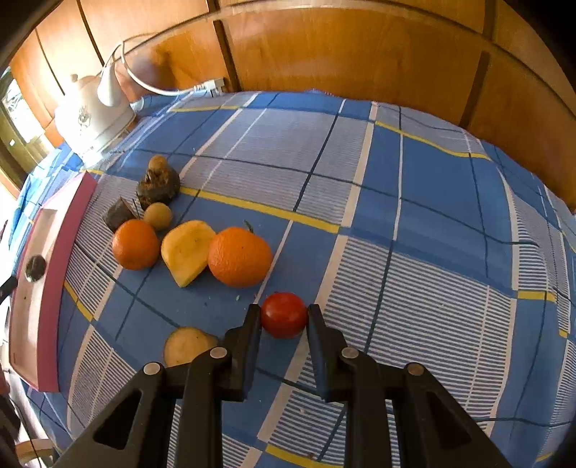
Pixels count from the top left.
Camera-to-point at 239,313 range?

0.138 m.

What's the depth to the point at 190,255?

0.136 m.

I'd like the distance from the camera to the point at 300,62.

0.238 m.

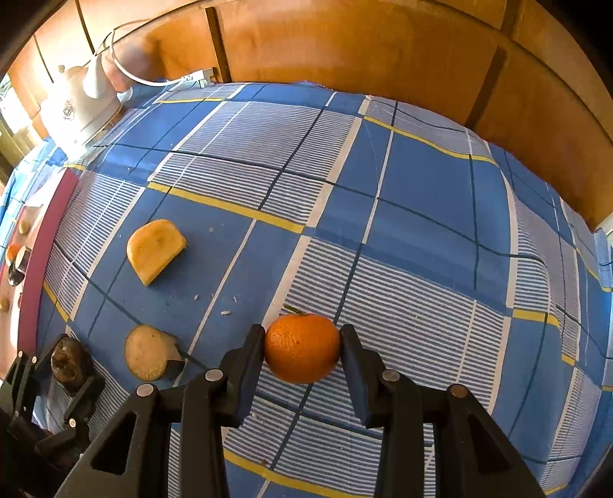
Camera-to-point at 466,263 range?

0.146 m.

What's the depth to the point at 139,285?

0.148 m.

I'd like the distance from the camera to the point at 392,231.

0.157 m.

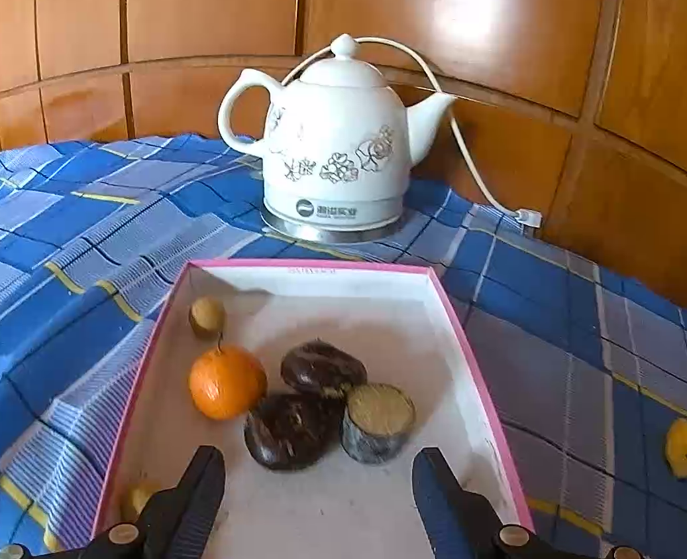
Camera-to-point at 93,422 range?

0.176 m.

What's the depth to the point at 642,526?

0.169 m.

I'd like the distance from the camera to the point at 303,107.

0.343 m.

